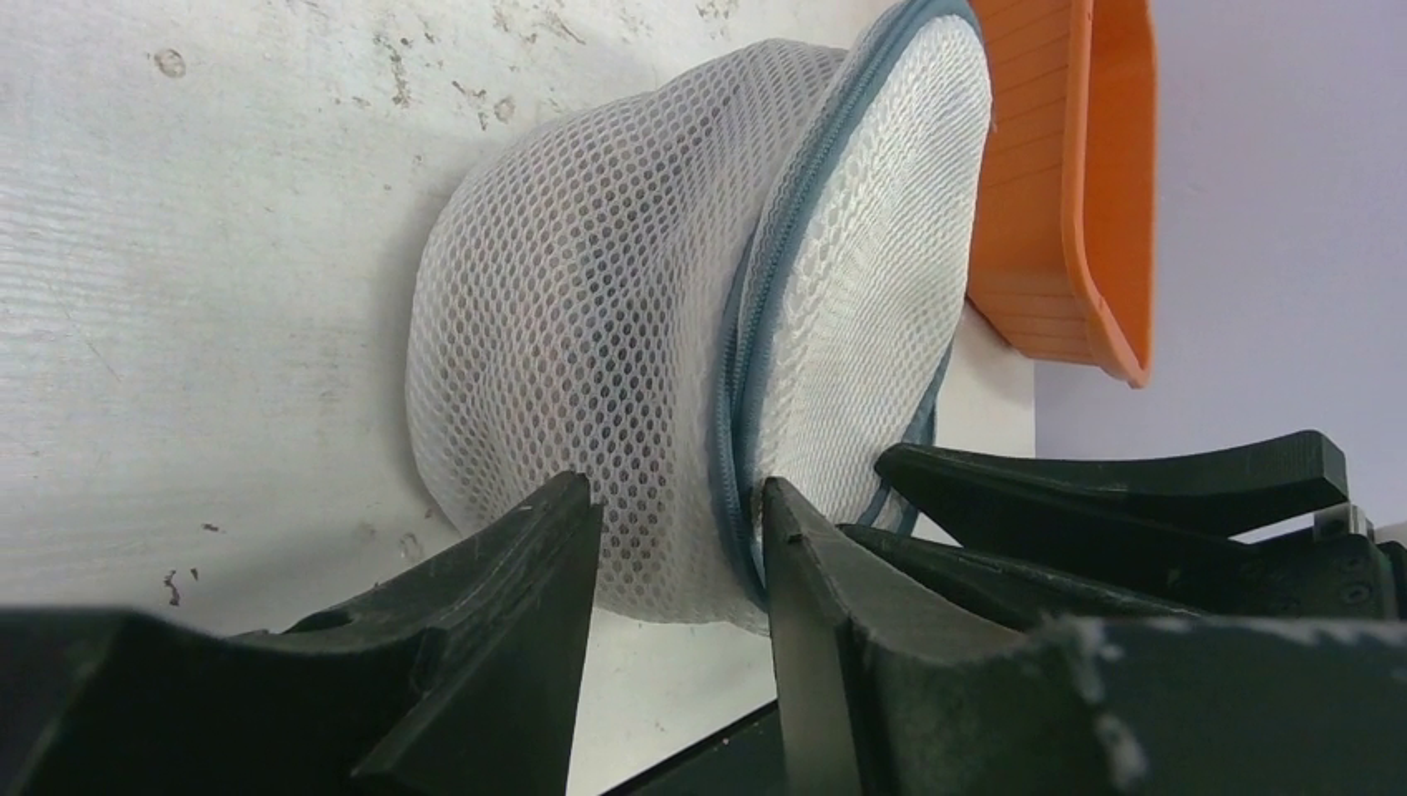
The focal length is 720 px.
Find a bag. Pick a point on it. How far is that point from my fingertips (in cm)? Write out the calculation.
Where the fingertips would meet: at (674, 488), depth ≈ 14.9 cm
Bag: at (581, 315), depth ≈ 16.7 cm
Ahead = object depth − fingertip depth = 16.7 − 14.9 = 1.8 cm
Right of the fingertips ≈ -2.2 cm
Down from the fingertips ≈ -3.8 cm
Straight-line distance = √(ahead² + right² + down²) = √(1.8² + (-2.2)² + (-3.8)²) = 4.7 cm
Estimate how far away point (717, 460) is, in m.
0.143
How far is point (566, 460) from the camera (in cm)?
16.6
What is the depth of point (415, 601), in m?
0.081
